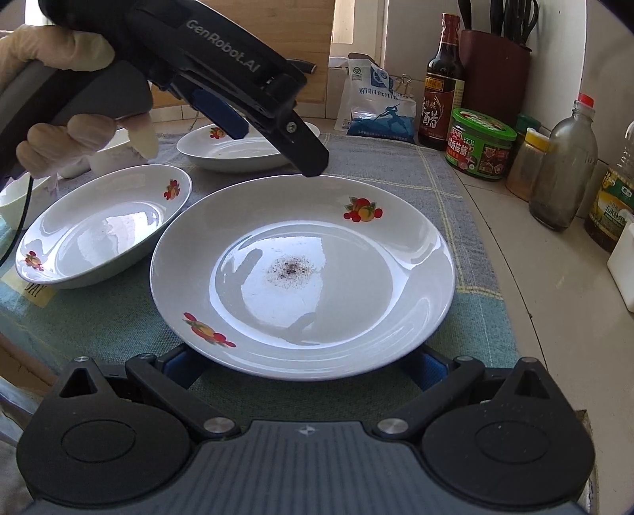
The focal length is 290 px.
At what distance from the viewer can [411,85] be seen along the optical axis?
41.5 cm

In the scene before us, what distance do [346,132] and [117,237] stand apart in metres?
0.405

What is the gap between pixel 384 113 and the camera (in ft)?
1.374

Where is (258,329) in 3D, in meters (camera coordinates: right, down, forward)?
(-0.027, 0.033, 0.160)

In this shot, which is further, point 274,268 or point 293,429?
point 274,268

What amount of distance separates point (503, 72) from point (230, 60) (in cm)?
49.5

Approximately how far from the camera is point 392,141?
434mm

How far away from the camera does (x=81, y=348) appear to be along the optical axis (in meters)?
0.144

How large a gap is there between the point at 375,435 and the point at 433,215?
0.824 feet

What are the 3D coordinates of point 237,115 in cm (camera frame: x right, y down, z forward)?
(-5.4, -12.1, 20.4)

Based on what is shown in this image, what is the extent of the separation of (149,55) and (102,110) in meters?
0.038

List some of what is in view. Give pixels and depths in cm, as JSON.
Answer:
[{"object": "checked cloth", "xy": [396, 158], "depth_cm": 37.8}, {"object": "deep dish", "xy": [103, 226], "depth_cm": 23.5}, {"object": "large plate", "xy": [300, 277], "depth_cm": 19.1}]

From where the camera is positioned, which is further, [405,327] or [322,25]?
[322,25]

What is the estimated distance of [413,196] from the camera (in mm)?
293

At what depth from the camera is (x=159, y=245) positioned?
0.549 feet

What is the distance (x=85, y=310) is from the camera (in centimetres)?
16.6

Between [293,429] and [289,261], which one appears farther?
[289,261]

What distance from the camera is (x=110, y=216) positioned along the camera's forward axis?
0.812 ft
